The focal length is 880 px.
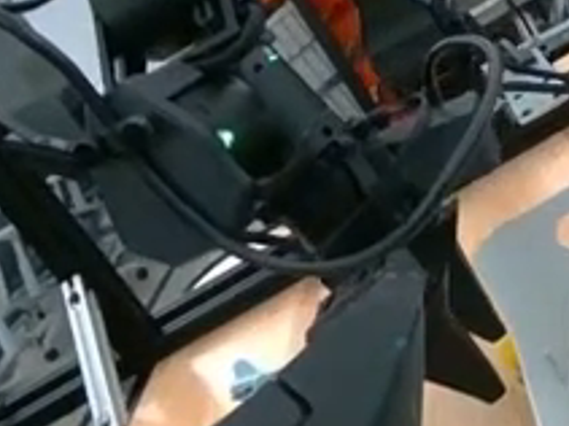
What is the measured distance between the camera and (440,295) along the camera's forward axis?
40.6 cm

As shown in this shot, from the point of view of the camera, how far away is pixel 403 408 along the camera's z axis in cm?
7.7

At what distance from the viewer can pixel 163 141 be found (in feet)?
1.237

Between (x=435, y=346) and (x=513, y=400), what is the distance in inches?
2.59

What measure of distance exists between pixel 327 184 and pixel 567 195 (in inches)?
4.60

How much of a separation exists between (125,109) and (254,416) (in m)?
0.320

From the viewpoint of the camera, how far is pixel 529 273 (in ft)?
1.381

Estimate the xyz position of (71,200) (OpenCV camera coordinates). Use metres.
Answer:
(-0.183, -0.012, 0.805)

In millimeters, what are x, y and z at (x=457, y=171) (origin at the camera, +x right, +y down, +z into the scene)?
(81, -19, 401)

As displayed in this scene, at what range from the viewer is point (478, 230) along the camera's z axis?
0.634 meters

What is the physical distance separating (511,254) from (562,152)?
269 millimetres

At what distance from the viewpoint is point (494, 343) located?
1.637 ft

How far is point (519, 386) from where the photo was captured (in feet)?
1.479

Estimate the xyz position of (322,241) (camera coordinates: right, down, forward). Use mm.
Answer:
(20, 13, 426)

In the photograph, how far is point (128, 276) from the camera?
32.38 inches

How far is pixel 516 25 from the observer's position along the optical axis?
2385mm
